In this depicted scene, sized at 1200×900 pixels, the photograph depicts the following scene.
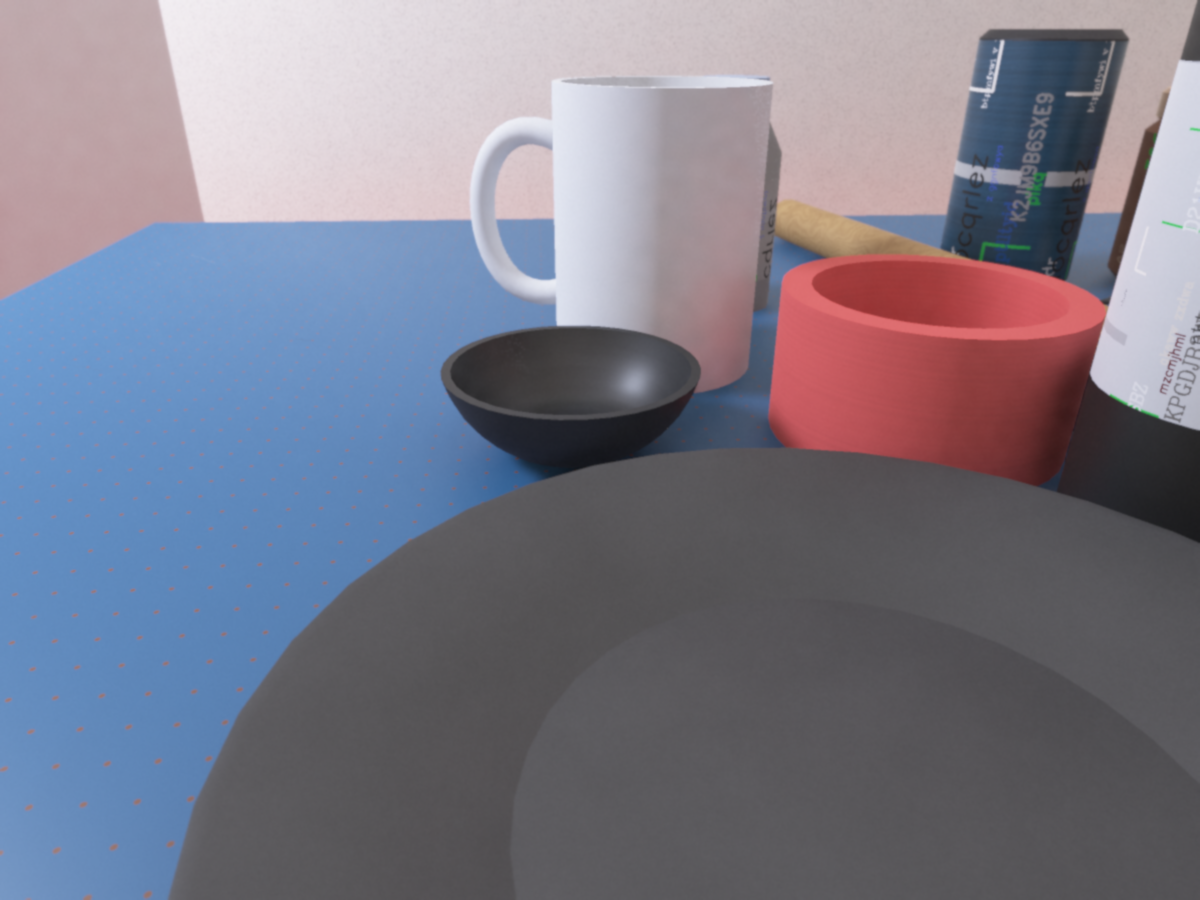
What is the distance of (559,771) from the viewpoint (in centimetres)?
14.7

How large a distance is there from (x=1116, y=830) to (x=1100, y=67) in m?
0.37

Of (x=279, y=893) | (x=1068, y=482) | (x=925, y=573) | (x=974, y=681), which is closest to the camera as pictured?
(x=279, y=893)

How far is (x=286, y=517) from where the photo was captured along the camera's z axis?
23.0cm

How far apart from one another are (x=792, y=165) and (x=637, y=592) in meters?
0.61

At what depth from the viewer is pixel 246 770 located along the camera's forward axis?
127mm

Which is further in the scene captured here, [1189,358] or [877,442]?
[877,442]

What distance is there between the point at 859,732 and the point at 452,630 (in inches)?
3.16

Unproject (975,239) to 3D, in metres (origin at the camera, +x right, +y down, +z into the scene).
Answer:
(0.194, -0.109, 0.431)

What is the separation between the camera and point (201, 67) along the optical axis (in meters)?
0.65

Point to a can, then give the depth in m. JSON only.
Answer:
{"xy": [1031, 145], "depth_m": 0.400}

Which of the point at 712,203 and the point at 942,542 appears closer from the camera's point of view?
the point at 942,542

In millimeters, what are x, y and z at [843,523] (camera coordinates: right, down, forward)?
(60, 18, 205)

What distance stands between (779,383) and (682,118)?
9.0 cm

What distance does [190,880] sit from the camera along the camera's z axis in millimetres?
109

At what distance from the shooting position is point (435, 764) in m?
0.14

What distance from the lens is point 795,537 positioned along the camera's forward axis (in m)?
0.20

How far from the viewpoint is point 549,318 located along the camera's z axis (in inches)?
15.38
